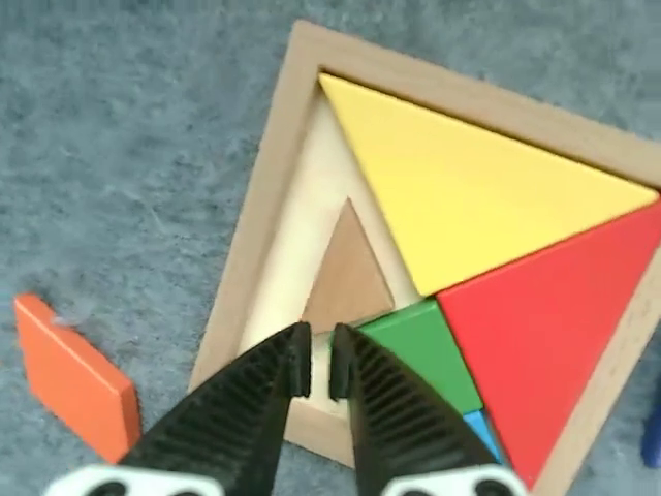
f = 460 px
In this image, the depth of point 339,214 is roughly 14.2 cm.
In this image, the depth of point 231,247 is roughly 14.2 cm.
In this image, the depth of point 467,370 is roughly 13.8 cm.
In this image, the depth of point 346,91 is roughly 12.8 cm.
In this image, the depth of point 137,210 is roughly 15.3 cm.
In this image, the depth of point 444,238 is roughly 13.0 cm.
